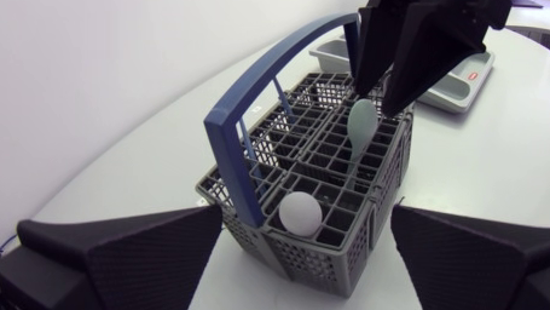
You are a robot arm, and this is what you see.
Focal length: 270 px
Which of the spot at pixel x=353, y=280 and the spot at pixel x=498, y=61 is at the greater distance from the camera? spot at pixel x=498, y=61
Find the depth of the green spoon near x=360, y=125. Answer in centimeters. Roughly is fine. 20
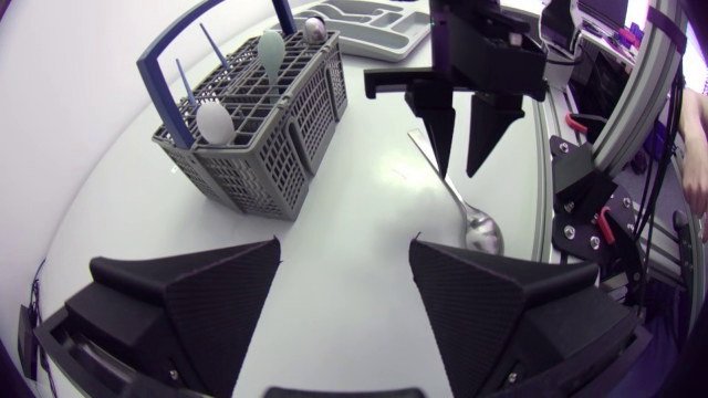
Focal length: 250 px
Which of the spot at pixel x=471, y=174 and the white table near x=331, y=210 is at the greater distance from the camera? white table near x=331, y=210
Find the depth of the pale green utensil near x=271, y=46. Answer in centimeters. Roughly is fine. 19
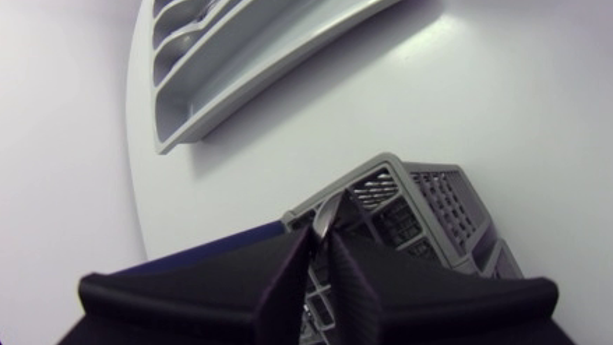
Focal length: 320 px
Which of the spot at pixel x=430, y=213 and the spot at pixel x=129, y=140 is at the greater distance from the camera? spot at pixel x=129, y=140
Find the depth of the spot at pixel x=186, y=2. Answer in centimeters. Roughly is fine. 39
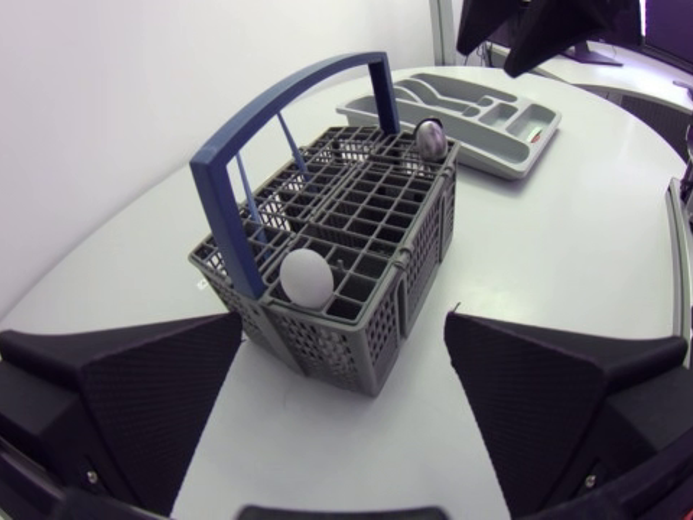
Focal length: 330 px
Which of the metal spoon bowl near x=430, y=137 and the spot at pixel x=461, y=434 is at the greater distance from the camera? metal spoon bowl near x=430, y=137
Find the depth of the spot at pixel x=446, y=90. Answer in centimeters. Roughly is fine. 65
